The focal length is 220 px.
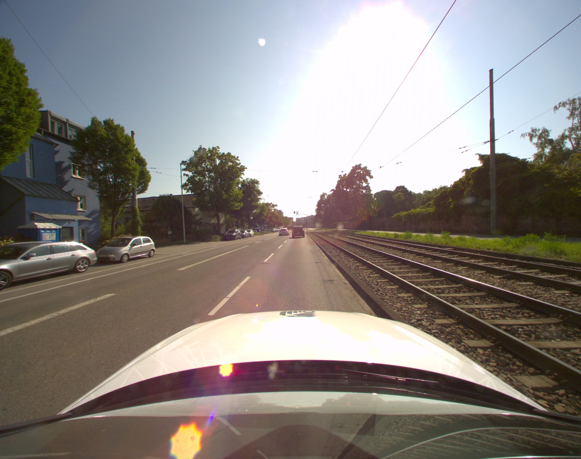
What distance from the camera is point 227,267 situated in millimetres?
8361

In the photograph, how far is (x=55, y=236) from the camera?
41.1 feet

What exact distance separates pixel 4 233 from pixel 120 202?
6.98 meters

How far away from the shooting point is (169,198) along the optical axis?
29963 millimetres

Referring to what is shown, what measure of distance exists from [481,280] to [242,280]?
6.15 meters

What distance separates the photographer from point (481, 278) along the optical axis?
5.56 m

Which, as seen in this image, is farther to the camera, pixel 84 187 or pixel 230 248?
pixel 84 187

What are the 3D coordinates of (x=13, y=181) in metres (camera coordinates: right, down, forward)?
(-16.87, -2.74, 13.03)

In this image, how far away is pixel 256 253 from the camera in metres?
12.7

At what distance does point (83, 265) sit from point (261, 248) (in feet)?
30.3

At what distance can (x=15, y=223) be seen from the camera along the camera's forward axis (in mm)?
12755

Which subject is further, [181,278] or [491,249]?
[491,249]

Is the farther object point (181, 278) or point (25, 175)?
point (25, 175)

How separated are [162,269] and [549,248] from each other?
13.8 metres

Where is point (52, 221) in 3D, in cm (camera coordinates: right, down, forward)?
(-1559, -45, 1399)

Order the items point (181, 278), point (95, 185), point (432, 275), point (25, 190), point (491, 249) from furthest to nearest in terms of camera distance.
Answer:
point (95, 185) > point (25, 190) > point (491, 249) > point (181, 278) > point (432, 275)

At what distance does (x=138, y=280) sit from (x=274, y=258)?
5431mm

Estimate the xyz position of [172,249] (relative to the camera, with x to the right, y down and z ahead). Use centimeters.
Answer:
(-1148, 194, 2046)

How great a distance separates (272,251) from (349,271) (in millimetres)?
7377

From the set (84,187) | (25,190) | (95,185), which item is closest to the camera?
(25,190)

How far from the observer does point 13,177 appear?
13.3m

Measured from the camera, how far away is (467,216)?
61.4 feet

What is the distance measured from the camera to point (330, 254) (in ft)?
33.9
